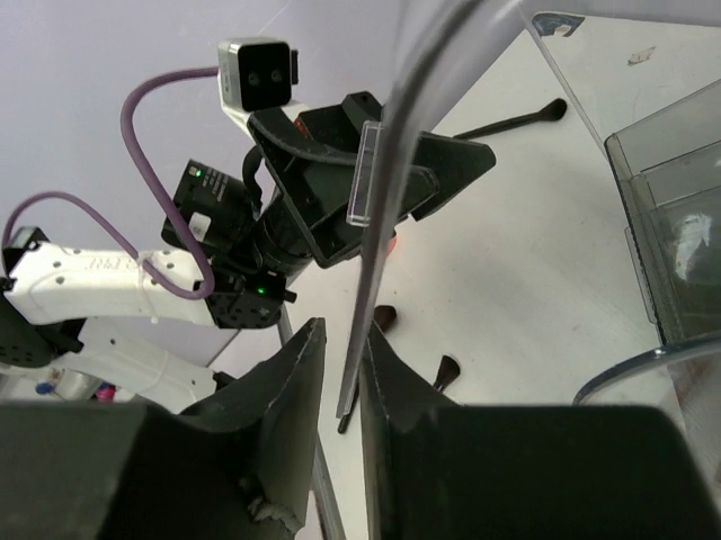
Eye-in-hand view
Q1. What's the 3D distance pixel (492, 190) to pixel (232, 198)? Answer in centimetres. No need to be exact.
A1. 41 centimetres

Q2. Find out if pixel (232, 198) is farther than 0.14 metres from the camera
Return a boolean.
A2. true

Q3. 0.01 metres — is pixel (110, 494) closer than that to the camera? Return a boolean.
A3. false

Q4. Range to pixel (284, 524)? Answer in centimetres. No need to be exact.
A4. 8 centimetres

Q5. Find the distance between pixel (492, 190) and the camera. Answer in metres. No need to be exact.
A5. 0.62 metres

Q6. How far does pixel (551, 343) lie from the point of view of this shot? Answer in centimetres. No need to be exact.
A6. 45 centimetres

